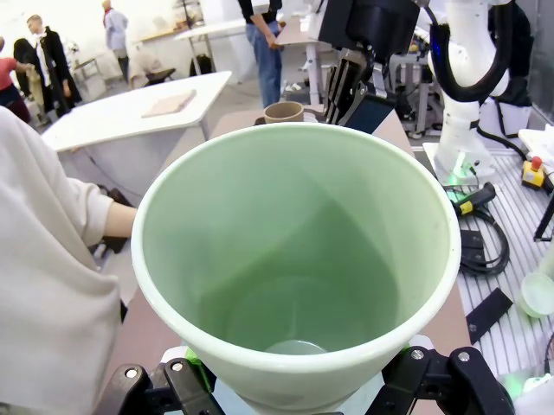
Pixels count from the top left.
Query: Is it pixel (520,109) or pixel (26,81) that's farther from the camera?
Result: pixel (26,81)
Query: What distance is pixel (388,127) from the camera at?
Result: 0.88 metres
Query: How far is pixel (418,124) from where the picture was taken?
Result: 2.43 metres
Query: How much distance separates the camera from pixel (32,87)?
Result: 2.81 metres
Query: How far away from the viewer does pixel (131,337) sit?
Result: 0.49 metres
Query: What's the distance from my viewpoint to pixel (528,233)?
Result: 0.69 metres
